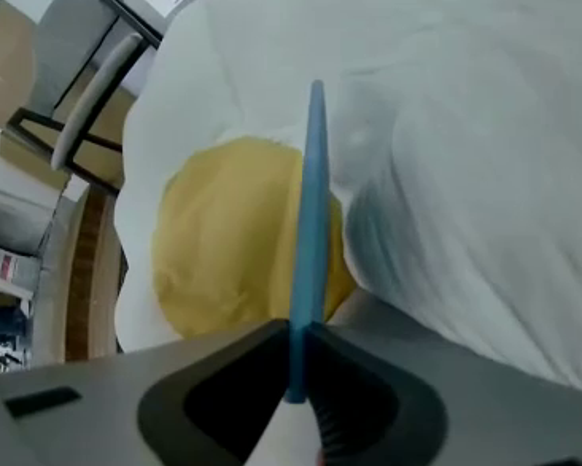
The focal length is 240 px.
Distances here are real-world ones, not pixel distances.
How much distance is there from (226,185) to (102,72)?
0.45m

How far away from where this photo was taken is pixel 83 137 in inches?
19.96

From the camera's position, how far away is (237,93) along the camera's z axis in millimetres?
369

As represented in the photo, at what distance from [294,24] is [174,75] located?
0.979 feet

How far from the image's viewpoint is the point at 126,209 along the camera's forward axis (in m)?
0.52

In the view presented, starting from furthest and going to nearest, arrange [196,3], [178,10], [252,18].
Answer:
1. [178,10]
2. [196,3]
3. [252,18]

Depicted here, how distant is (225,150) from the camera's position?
1.412ft

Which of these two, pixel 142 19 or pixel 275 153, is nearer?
pixel 275 153

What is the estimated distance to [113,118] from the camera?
0.98 m

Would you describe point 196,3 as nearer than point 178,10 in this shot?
Yes

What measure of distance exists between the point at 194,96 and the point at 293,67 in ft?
0.77

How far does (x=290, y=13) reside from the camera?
220 millimetres

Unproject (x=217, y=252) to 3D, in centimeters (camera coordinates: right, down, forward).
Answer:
(-11.8, 3.2, 37.9)

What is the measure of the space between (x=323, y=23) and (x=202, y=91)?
0.923 ft

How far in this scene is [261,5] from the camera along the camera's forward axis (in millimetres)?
240

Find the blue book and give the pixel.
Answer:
(307, 221)

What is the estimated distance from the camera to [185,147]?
45.2 cm

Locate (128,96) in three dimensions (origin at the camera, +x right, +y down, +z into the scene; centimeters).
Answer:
(-78.7, -63.6, 91.9)
